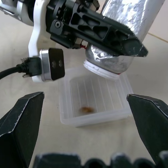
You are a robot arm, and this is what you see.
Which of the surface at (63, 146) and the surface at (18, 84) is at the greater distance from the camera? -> The surface at (18, 84) lies farther out.
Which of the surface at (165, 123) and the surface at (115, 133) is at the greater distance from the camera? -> The surface at (115, 133) lies farther out.
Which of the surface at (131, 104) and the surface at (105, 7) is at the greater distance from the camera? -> The surface at (105, 7) lies farther out.
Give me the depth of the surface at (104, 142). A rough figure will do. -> The camera is 183 mm from the surface at (104, 142).
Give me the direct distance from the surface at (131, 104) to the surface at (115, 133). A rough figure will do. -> I get 102 mm.
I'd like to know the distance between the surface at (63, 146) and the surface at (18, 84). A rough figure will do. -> Approximately 143 mm.
